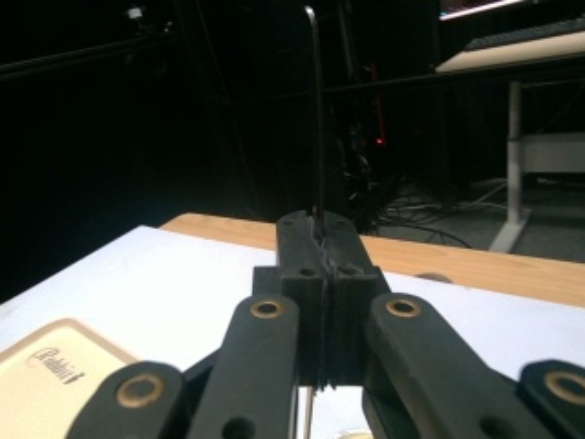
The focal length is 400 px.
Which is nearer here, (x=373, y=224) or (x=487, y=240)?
(x=487, y=240)

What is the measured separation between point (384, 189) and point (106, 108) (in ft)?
4.485

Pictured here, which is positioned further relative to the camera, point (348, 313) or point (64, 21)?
point (64, 21)

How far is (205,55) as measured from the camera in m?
1.356

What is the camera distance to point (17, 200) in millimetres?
939

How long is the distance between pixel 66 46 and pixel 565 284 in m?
1.193

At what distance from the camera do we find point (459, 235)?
171.0 centimetres

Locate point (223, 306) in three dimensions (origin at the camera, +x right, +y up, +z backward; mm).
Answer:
(-80, -101, -457)

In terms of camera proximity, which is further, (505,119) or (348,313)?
(505,119)

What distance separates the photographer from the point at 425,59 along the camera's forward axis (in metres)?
1.677

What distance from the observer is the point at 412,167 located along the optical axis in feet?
6.678

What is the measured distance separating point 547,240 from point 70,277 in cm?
161.9

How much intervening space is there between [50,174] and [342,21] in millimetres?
1258

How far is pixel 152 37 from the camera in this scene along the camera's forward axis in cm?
122.6

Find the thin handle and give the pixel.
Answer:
(315,110)

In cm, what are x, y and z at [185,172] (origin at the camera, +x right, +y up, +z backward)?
(-37.9, 16.5, -139.0)

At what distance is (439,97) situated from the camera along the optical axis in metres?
1.734

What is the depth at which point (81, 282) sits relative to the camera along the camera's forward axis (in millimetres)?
591
